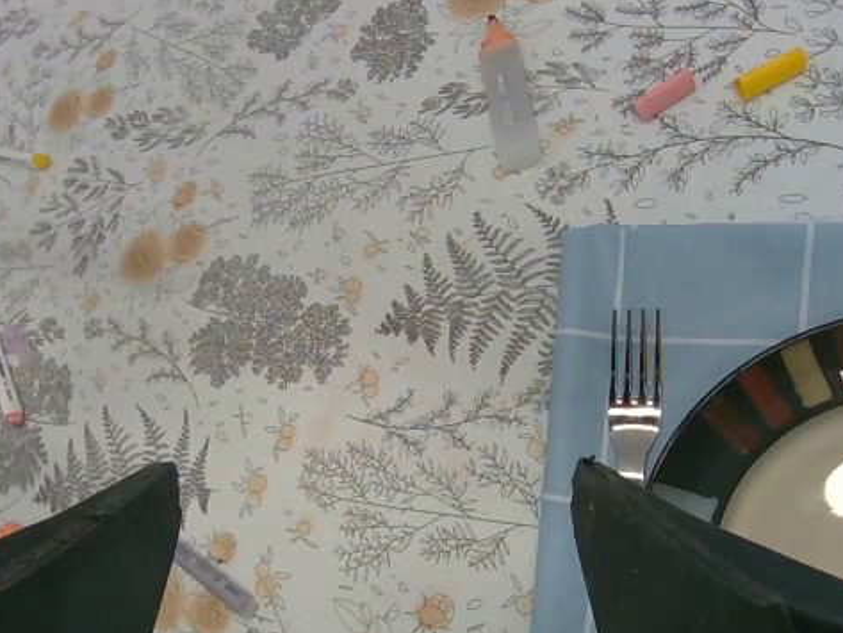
To keep the orange-yellow cap at (772, 72) in the shot while discarding one half, right or left, which half goes?
(A) left
(B) right
(A) left
Is the orange-yellow cap at (772, 72) more or less of a hazard to an arm working on the right side of the view than to one on the left?
(A) less
(B) more
(B) more
